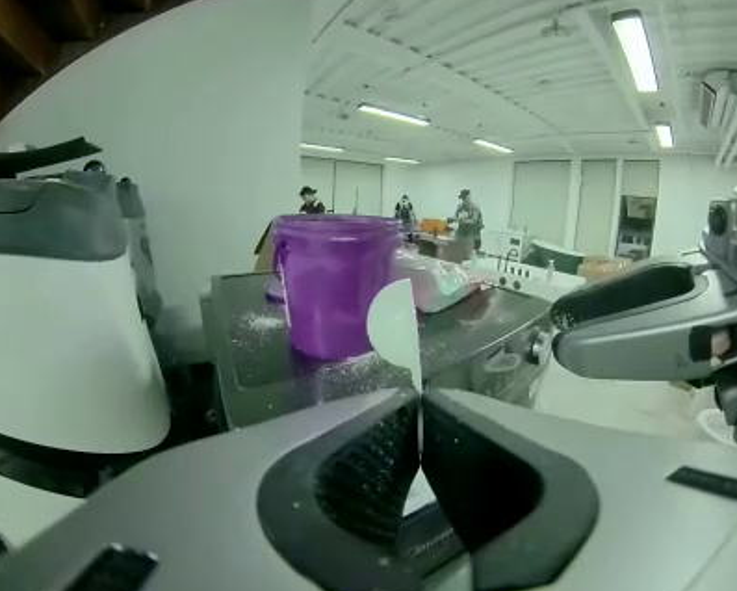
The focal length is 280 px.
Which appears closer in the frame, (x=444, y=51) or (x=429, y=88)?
(x=444, y=51)

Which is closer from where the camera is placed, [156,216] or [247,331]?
[247,331]

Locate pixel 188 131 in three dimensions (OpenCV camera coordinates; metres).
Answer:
(-0.936, -0.778, 1.171)

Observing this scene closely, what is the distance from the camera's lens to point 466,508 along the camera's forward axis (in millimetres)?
84

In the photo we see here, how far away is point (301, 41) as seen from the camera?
49.74 inches

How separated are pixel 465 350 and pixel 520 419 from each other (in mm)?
296

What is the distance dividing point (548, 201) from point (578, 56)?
363.1cm

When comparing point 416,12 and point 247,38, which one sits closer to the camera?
point 247,38

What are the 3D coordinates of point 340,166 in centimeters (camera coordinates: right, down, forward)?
(-57.0, -237.9, 490.4)

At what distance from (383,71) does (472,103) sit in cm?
138.2

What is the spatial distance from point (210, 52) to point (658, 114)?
458.2 centimetres

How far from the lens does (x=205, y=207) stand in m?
1.371

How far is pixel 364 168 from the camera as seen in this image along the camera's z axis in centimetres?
499.4

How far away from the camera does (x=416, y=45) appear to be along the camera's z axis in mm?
2007

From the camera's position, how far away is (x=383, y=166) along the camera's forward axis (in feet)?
16.817

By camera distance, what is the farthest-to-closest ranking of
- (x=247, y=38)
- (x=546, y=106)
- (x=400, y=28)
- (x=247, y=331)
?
(x=546, y=106), (x=400, y=28), (x=247, y=38), (x=247, y=331)

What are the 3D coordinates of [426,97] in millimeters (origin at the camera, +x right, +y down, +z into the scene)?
(723, -2692, 3192)

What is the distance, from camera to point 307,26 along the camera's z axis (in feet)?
4.046

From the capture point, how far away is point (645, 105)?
1.834 meters

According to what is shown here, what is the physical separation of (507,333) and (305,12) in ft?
6.556

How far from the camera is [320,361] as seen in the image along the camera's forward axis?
1.126ft

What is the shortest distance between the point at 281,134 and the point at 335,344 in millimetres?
1545

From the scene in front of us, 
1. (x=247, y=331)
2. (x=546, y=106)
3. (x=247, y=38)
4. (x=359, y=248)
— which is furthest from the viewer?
(x=546, y=106)
